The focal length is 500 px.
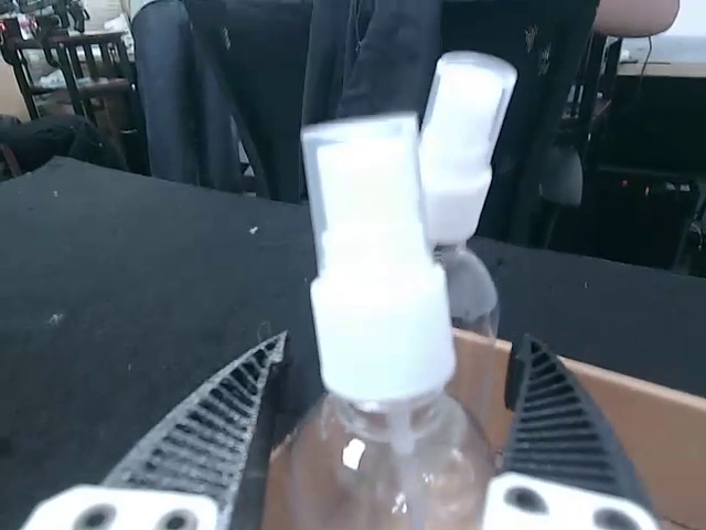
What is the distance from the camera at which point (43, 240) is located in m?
0.405

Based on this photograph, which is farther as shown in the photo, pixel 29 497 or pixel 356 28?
pixel 356 28

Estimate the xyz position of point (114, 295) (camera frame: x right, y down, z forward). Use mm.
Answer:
(-151, 23, 326)

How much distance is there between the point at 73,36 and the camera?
180.6 centimetres

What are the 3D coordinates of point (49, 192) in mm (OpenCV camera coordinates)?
(-298, -67, 503)

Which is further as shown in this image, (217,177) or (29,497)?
(217,177)

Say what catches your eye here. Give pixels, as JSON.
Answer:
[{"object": "bottle", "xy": [382, 310]}]

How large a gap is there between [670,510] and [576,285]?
0.157 metres

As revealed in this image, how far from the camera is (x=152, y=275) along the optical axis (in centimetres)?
34.4

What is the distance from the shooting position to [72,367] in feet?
0.876

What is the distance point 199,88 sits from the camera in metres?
1.628

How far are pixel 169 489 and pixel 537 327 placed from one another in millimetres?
232

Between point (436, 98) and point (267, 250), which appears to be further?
point (267, 250)

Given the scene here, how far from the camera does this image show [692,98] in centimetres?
127.3

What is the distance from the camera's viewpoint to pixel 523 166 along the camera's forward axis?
659 mm

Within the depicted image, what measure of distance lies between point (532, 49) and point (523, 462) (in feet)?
1.848

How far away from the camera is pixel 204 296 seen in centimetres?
31.8

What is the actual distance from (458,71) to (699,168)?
5.084 ft
